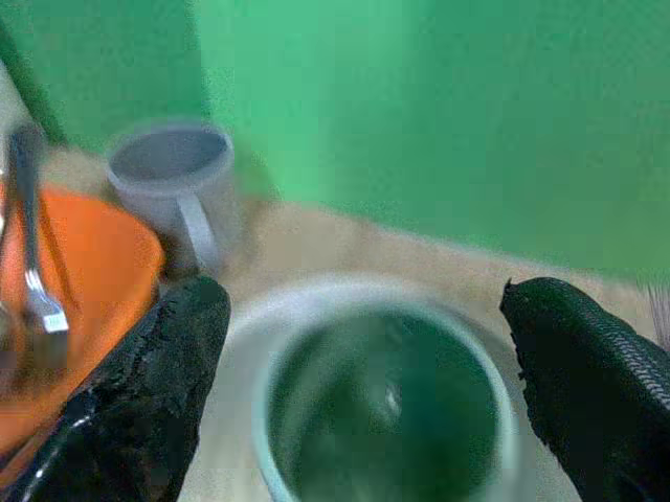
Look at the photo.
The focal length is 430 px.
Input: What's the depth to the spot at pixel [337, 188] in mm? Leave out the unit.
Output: 348
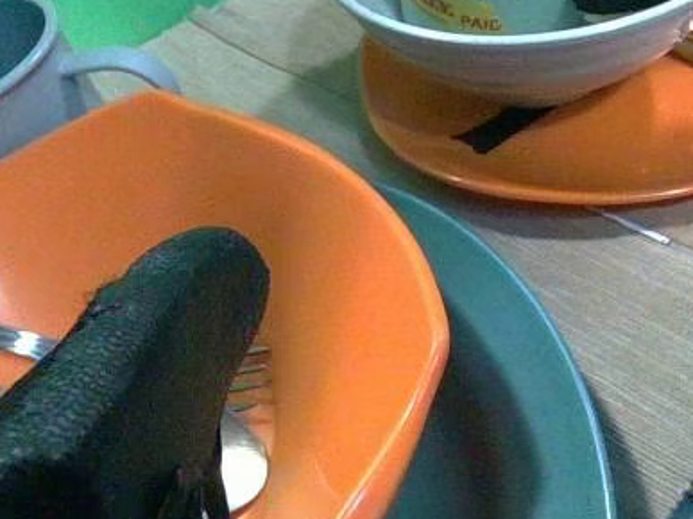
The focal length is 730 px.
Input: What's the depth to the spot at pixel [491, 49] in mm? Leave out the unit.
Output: 216
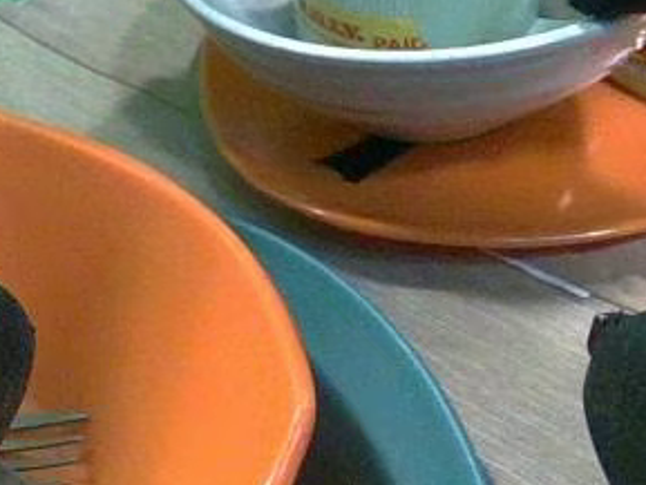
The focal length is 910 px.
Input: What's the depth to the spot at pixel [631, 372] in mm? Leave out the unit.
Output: 94
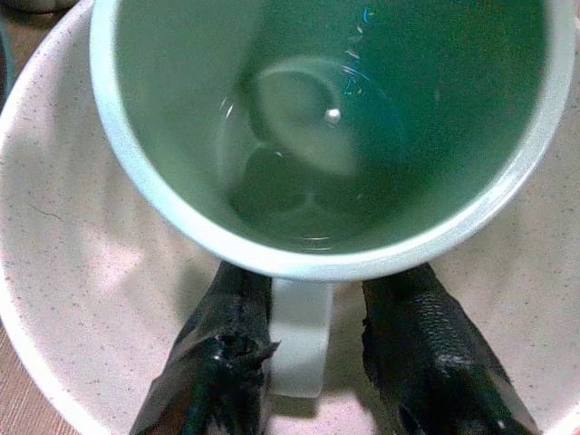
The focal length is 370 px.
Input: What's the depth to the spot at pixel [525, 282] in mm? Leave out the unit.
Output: 110
